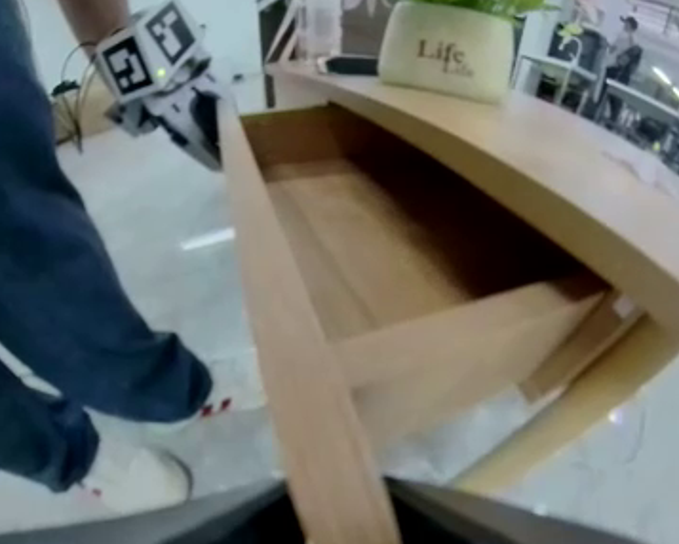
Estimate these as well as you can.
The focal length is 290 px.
1. How far does pixel (113,170) lie from the point of view of this shot?
Somewhere near 1539 mm.
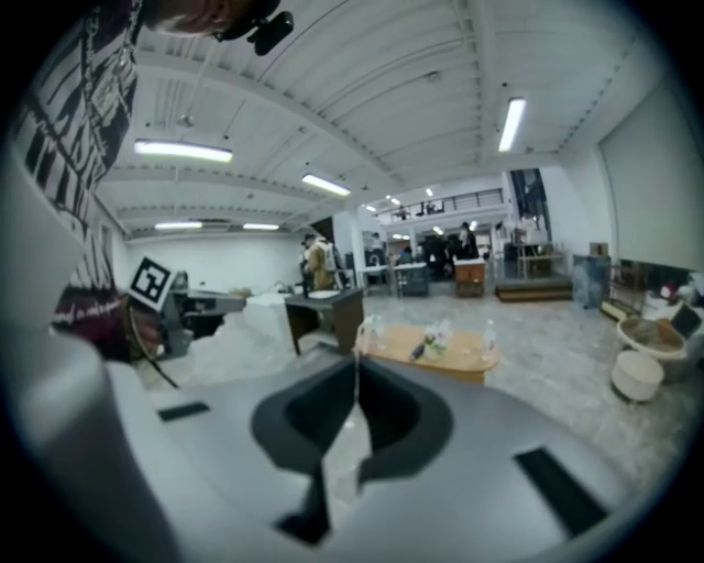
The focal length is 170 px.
2. How far does pixel (371,180) lie from the point of view of this shot?
Somewhere near 3625 mm.
